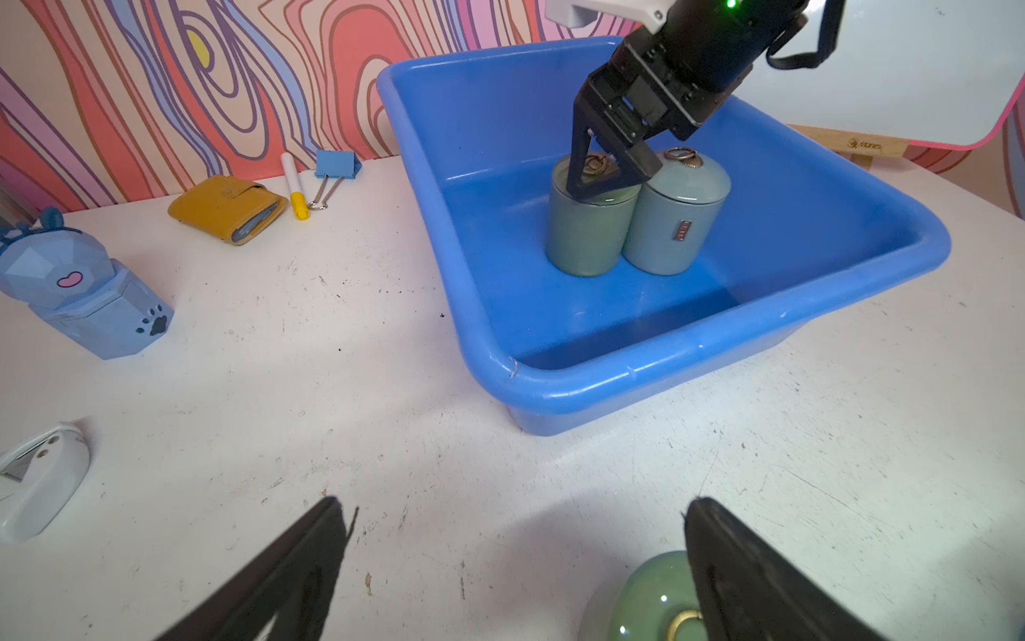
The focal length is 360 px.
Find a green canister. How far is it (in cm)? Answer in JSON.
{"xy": [681, 198], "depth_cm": 30.2}
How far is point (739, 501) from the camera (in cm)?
24.2
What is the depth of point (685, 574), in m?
0.146
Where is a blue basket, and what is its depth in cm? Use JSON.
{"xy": [571, 345], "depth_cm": 31.6}
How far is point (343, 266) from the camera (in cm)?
37.3
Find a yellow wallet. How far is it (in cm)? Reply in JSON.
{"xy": [229, 205], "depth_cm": 39.7}
